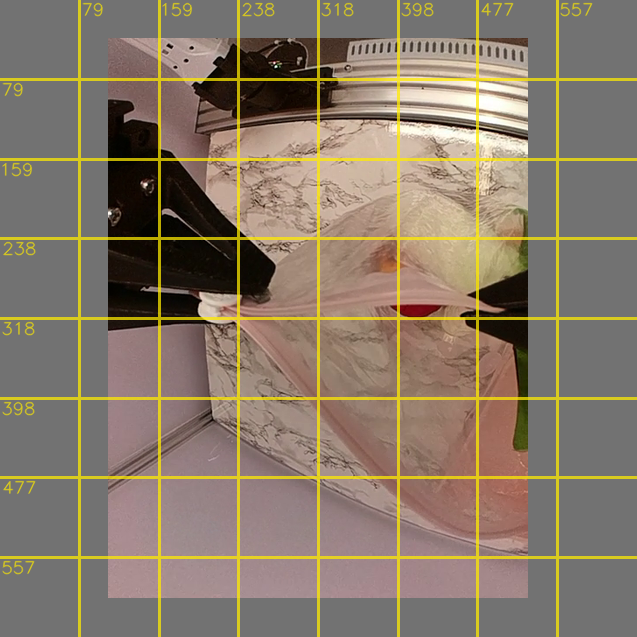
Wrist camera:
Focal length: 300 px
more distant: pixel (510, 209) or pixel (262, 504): pixel (262, 504)
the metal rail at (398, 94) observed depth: 31.1 cm
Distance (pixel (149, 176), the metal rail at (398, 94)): 36.2 cm
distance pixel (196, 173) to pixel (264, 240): 24.4 cm
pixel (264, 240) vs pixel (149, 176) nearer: pixel (149, 176)
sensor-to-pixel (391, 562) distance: 43.6 cm
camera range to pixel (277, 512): 53.5 cm
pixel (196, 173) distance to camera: 53.7 cm
